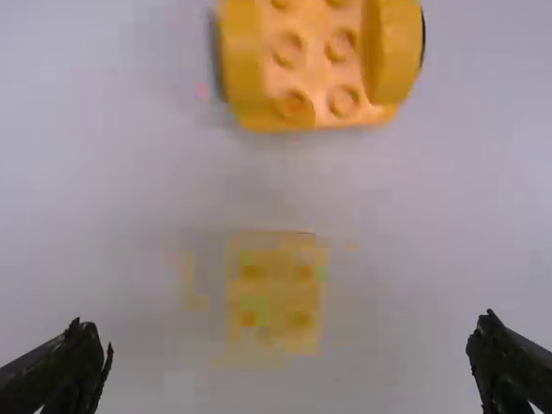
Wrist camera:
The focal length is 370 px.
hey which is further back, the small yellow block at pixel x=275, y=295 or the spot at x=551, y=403 The small yellow block at pixel x=275, y=295
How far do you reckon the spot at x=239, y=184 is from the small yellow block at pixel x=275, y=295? 4.1 cm
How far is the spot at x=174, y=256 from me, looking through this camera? 14.0 cm
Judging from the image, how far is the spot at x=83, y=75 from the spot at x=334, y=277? 11.5 cm
